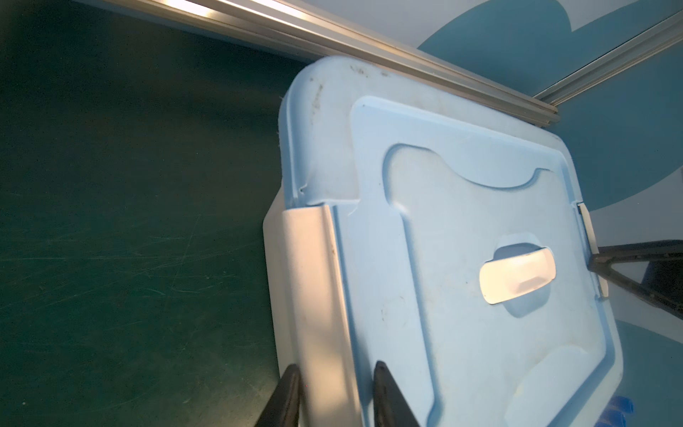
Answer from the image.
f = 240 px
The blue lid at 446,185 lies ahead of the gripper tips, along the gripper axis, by 7.6 cm.
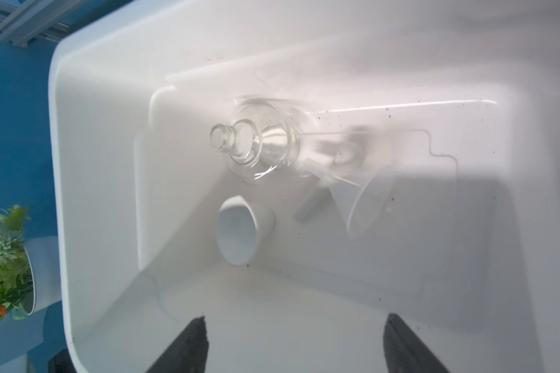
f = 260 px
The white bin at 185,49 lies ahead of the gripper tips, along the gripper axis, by 10.8 cm.
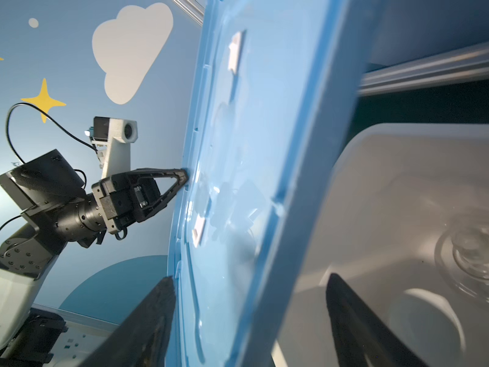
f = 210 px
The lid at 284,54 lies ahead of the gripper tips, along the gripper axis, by 0.7 cm.
